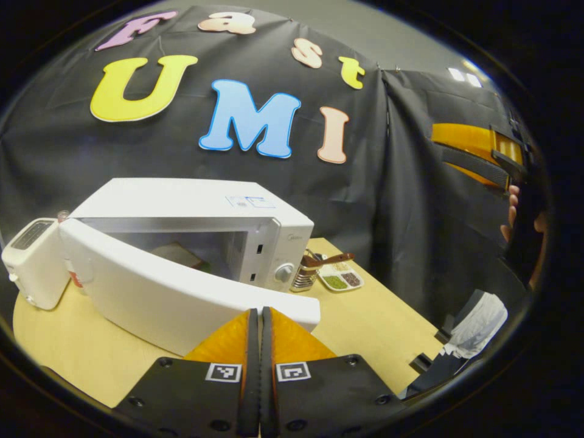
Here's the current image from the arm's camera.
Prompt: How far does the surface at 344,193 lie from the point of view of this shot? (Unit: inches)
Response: 37.9in

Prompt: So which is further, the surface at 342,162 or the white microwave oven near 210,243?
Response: The surface at 342,162

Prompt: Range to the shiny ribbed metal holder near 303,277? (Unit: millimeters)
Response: 526mm

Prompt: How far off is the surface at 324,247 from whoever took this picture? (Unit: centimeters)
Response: 86.9cm

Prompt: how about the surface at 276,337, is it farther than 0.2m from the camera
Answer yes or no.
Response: No

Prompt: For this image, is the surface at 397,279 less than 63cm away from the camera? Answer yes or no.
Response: No

